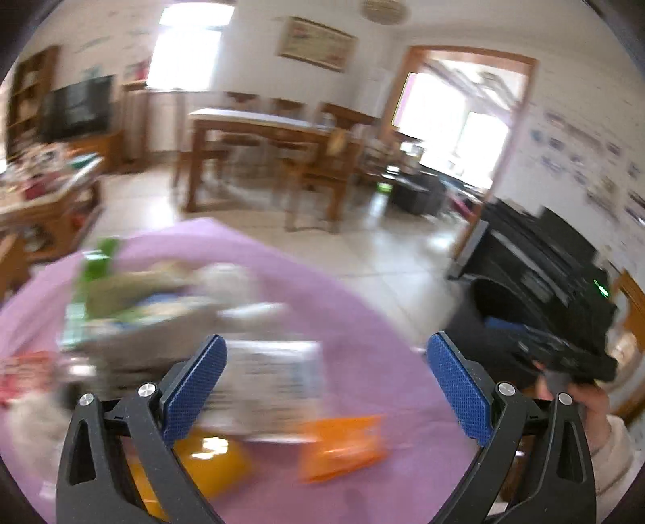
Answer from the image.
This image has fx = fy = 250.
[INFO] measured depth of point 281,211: 207.9 cm
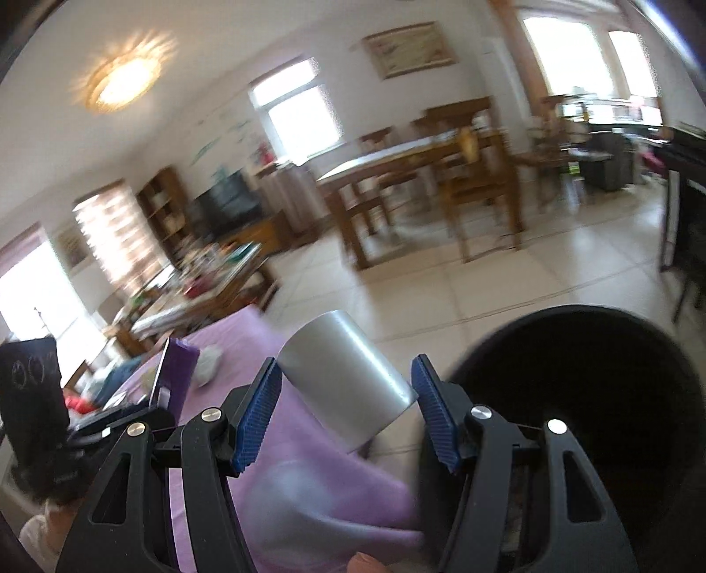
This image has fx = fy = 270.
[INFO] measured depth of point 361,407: 9.8 cm
